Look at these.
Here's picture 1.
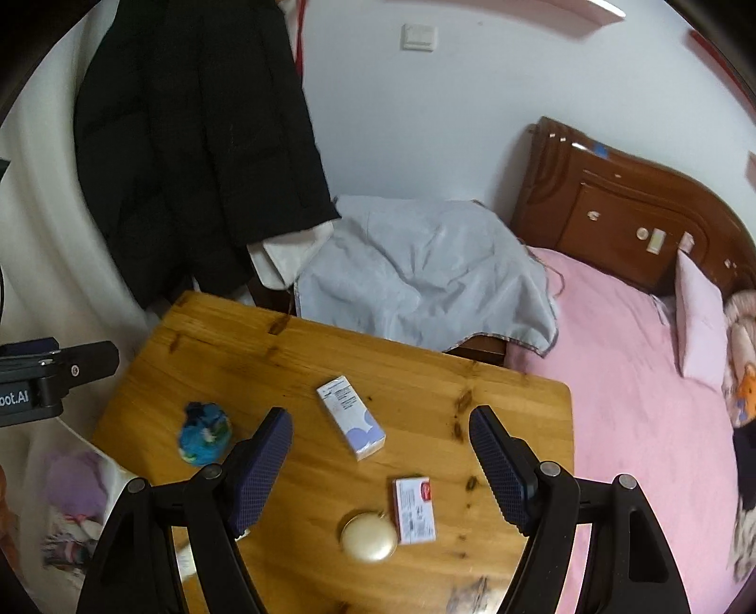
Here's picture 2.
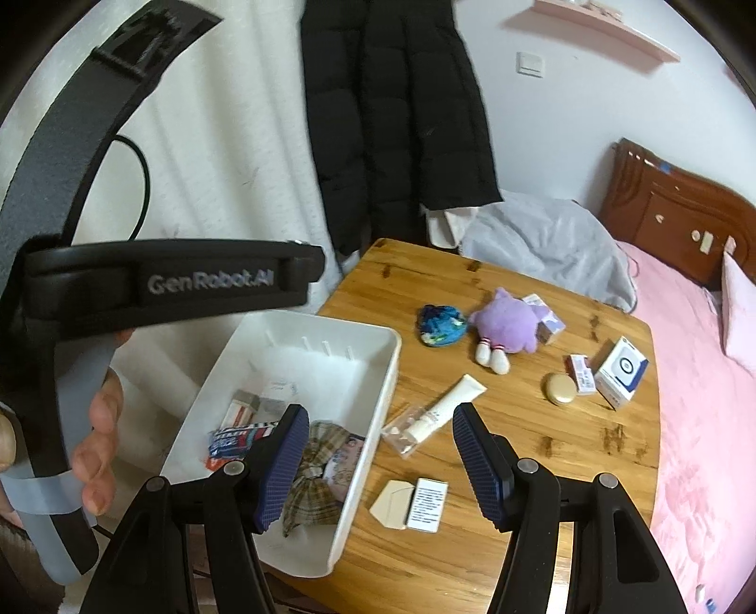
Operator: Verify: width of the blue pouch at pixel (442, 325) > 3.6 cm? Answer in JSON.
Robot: {"estimate": true}
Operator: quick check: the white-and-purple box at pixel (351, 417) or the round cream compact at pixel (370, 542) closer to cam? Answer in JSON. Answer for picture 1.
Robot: {"estimate": "round cream compact"}
